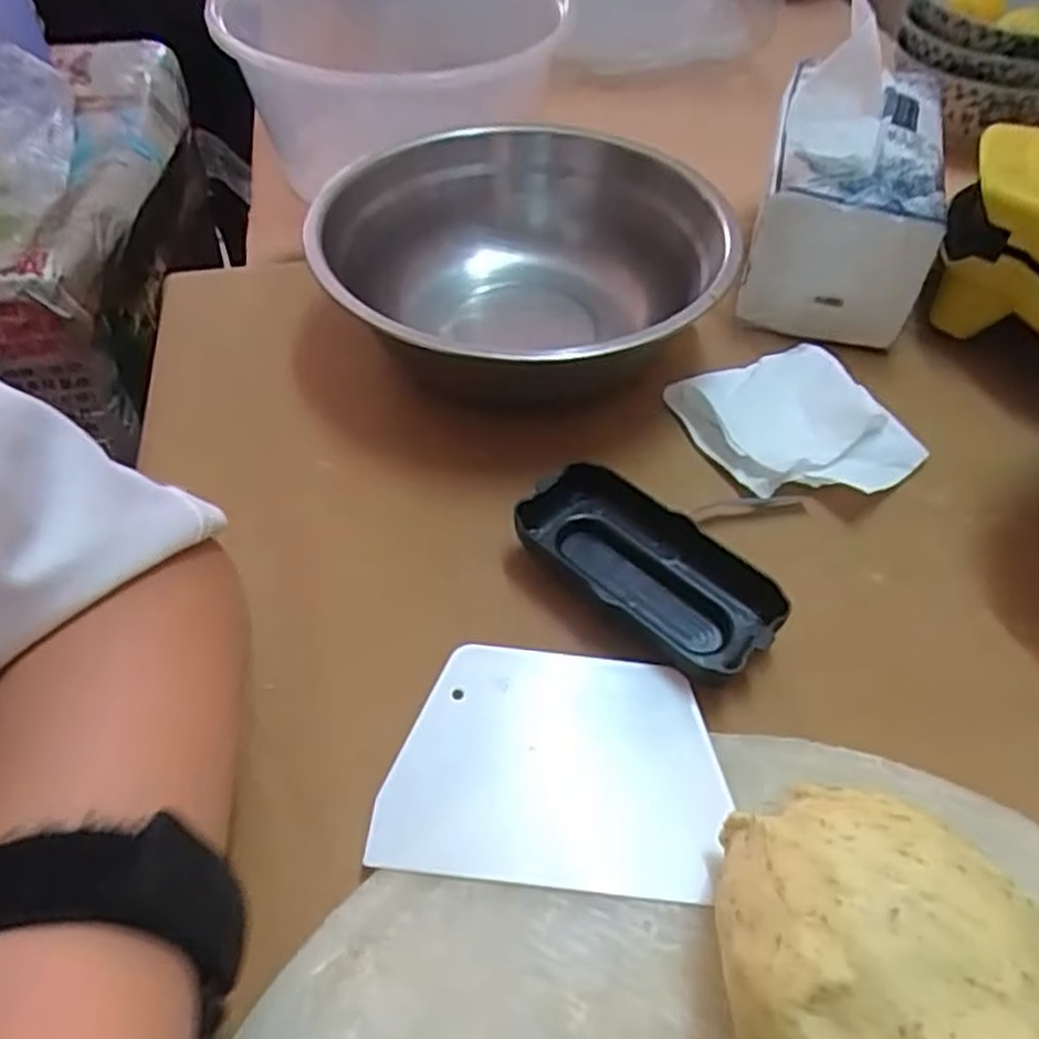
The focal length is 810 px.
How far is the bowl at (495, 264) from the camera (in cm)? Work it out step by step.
Edge pixels: (305, 258), (743, 258)
Real size ≈ 23.1 cm
Size in pixels = 743 - 305 = 438 px
Depth = focal length * real size / size in pixels = 810 * 23.1 / 438 = 42.7 cm
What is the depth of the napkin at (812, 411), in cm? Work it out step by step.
Edge pixels: (664, 391), (927, 458)
Real size ≈ 13.3 cm
Size in pixels = sqrt((927 - 664)^2 + (458 - 391)^2) = 271 px
Depth = focal length * real size / size in pixels = 810 * 13.3 / 271 = 39.8 cm
